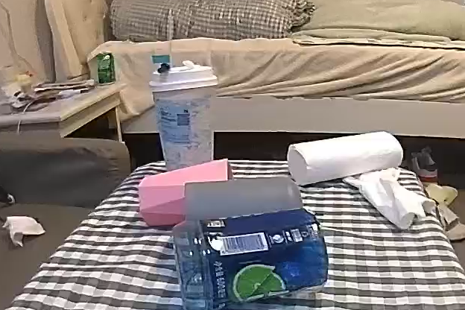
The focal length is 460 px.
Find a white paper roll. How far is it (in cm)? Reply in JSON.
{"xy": [334, 159], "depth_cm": 56.1}
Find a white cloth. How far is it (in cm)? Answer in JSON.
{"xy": [401, 206], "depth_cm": 46.5}
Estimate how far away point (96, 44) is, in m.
1.736
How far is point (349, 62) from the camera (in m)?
1.601
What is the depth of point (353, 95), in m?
1.641
